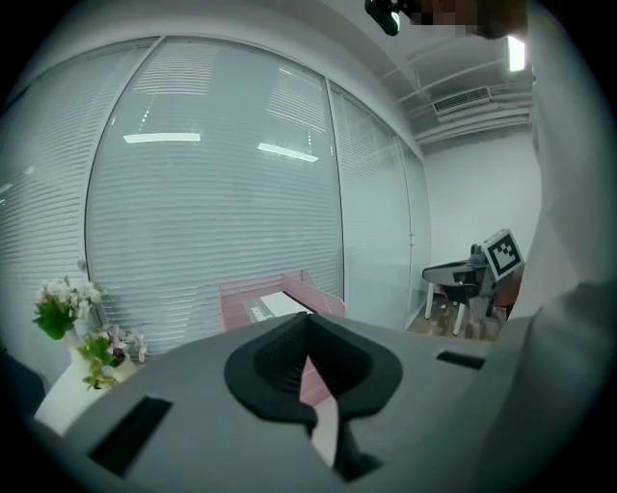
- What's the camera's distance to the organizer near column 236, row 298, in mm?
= 440
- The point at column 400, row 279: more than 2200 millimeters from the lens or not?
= No
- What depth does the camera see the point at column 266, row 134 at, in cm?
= 51.7
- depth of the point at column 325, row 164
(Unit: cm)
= 69.9
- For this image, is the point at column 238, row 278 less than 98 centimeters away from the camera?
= Yes
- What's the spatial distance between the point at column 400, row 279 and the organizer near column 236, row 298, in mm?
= 1411
